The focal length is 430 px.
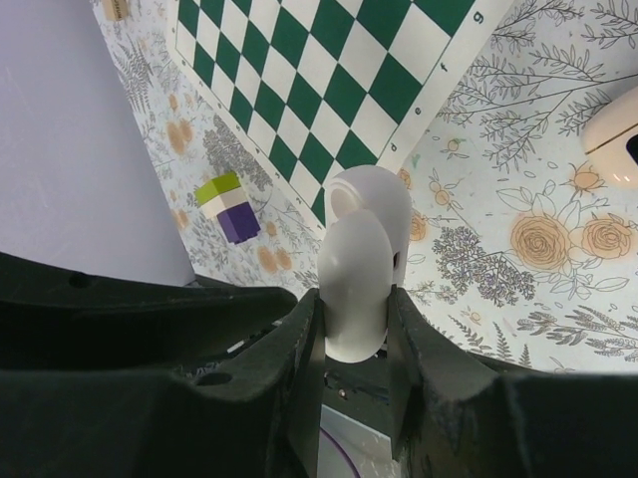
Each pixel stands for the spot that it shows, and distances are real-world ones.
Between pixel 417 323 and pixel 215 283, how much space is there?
65.4 cm

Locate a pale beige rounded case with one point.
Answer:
(629, 115)

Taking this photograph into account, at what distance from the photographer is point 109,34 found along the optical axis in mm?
646

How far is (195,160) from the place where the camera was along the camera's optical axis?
0.598 meters

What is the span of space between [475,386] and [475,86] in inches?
9.70

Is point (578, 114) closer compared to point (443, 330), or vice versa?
point (578, 114)

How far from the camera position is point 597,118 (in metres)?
0.208

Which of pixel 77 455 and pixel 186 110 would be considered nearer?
pixel 77 455

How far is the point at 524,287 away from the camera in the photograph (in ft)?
0.972

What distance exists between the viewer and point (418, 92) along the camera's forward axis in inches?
11.76

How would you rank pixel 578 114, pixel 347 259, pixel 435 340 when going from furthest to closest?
pixel 578 114 → pixel 347 259 → pixel 435 340

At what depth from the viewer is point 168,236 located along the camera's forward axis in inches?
32.96

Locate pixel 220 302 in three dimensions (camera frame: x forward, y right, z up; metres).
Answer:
(0.167, -0.037, -0.024)

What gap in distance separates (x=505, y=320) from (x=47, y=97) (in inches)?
28.98

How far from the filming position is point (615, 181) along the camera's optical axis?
210 mm

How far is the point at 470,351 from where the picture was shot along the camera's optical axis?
14.17 inches

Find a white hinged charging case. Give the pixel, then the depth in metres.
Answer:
(360, 249), 0.119 metres

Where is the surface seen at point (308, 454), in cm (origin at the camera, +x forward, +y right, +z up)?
(9.8, -0.2, -4.9)

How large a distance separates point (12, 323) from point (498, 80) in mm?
268
